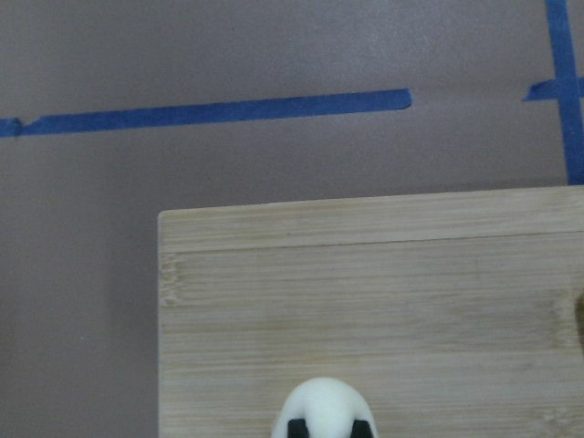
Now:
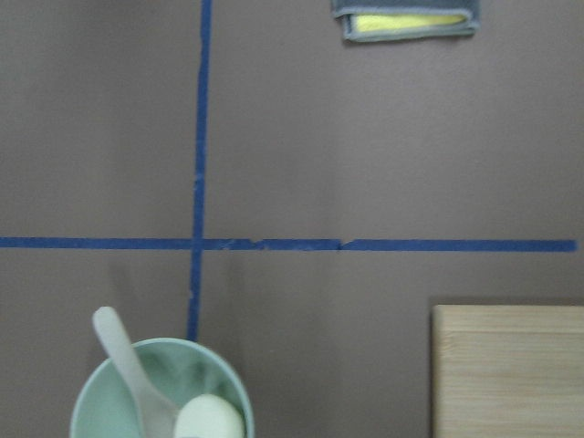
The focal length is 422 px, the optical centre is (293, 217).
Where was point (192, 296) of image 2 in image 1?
out of view
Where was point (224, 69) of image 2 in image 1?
out of view
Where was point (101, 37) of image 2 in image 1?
out of view
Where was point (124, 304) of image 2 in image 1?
out of view
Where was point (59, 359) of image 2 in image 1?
out of view
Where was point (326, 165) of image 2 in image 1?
out of view
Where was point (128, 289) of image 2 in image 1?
out of view
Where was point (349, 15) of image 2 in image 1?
out of view
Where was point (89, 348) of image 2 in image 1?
out of view
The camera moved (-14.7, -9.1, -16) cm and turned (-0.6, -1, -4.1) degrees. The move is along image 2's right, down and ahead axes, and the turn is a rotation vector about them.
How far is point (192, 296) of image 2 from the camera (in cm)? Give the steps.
Match in image 1: out of view, so can't triangulate
Depth ≈ 37.9 cm
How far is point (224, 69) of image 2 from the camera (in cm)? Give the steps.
Match in image 1: out of view, so can't triangulate
Depth ≈ 40.1 cm
